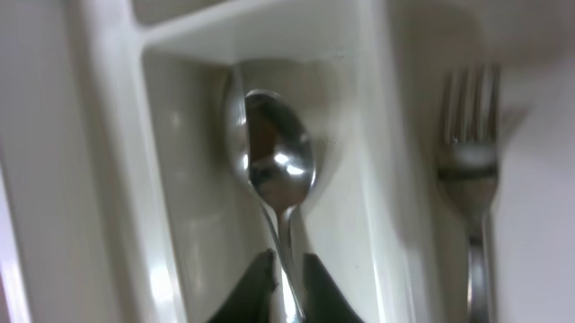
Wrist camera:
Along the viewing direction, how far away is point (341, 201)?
15.6 centimeters
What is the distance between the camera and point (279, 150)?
15.0 centimeters
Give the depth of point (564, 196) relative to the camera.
12.9 centimeters
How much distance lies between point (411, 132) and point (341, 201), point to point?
5.0 centimeters
